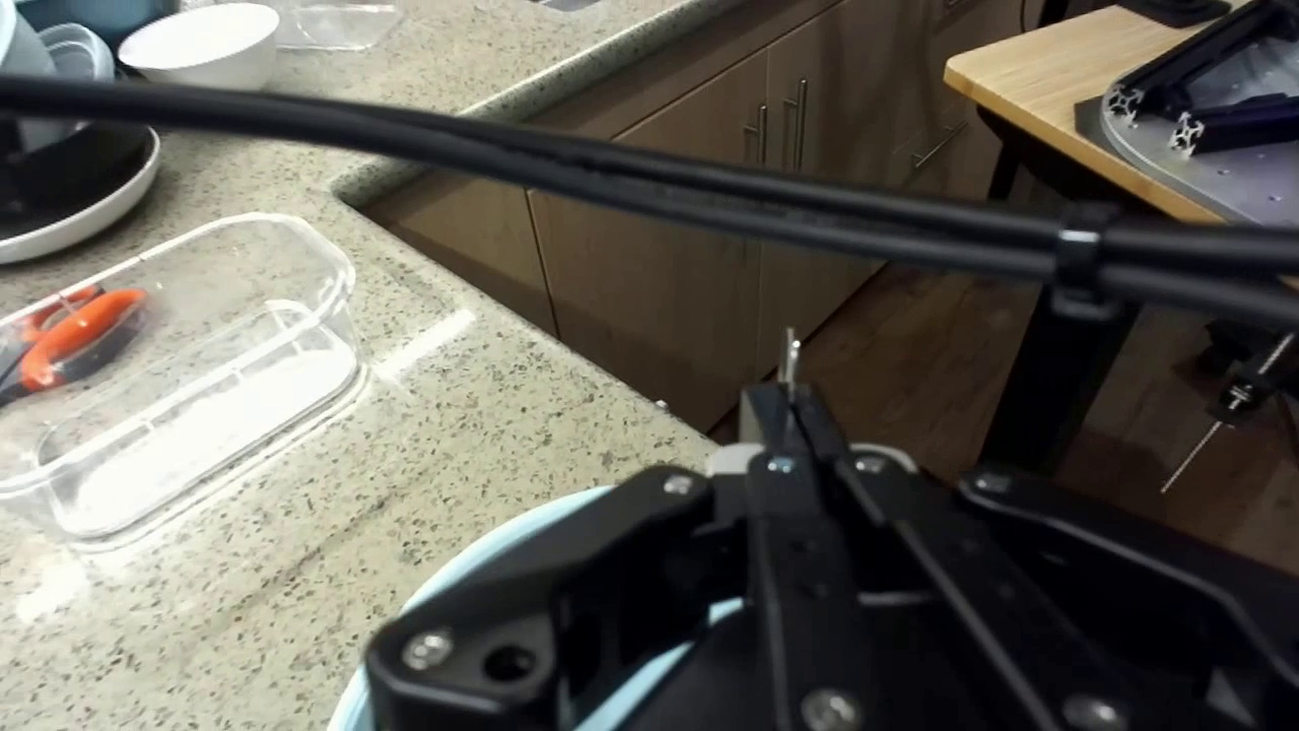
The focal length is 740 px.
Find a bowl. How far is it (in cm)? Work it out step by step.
Location: (205, 47)
Endpoints: (120, 46), (275, 46)
Size in pixels = 275 - 120 = 155 px
Real size ≈ 12.2 cm
Depth = focal length * real size / size in pixels = 740 * 12.2 / 155 = 58.2 cm
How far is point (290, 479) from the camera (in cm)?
36.9
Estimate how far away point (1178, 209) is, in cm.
56.5
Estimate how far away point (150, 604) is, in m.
0.33
